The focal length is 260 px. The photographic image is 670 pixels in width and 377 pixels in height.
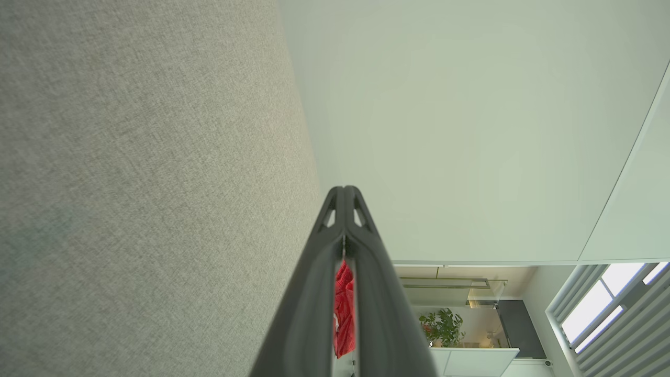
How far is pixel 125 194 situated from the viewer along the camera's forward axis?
0.428ft

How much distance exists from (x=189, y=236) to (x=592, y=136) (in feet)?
3.04

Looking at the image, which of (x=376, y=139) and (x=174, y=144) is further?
(x=376, y=139)

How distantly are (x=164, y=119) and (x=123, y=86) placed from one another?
1.09 inches

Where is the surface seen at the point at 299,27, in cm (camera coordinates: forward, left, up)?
(62.4, 9.0, 38.0)

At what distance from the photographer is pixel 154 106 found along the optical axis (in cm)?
14.5

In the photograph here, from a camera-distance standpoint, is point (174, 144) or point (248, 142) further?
point (248, 142)

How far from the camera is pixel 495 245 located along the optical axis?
2.926 ft

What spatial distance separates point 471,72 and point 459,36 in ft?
0.30

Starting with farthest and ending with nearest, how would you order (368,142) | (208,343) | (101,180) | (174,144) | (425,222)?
(425,222), (368,142), (208,343), (174,144), (101,180)

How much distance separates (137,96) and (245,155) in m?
0.10

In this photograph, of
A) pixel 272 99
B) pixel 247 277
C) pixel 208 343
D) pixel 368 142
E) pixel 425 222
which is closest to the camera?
pixel 208 343

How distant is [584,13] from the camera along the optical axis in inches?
19.84

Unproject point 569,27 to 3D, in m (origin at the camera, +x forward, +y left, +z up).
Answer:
(0.523, -0.512, 0.334)

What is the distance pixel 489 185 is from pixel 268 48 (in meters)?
0.75

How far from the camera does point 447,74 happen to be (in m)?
0.62

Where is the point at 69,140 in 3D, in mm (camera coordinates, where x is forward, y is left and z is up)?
(107, 119, 18)

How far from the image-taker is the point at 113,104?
4.89 inches

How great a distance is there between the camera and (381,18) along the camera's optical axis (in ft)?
1.87

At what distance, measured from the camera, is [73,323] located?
0.11 m

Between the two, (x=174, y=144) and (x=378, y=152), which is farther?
(x=378, y=152)

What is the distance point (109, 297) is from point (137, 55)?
0.427 ft

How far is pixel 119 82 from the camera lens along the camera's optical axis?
126mm
